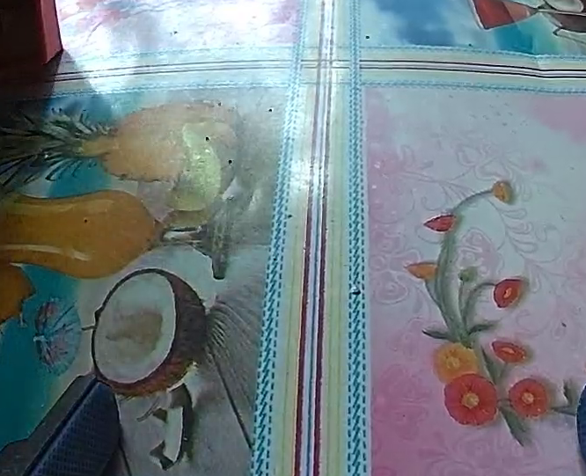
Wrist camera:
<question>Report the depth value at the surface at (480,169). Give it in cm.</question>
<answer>14.7 cm</answer>
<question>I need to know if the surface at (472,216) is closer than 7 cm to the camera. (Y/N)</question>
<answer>N</answer>
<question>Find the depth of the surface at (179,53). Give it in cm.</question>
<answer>18.8 cm</answer>
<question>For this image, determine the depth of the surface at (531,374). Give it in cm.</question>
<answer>11.2 cm</answer>
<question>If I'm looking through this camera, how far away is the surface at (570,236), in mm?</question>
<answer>132 mm</answer>
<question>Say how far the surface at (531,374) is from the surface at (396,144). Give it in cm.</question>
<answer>7.6 cm</answer>
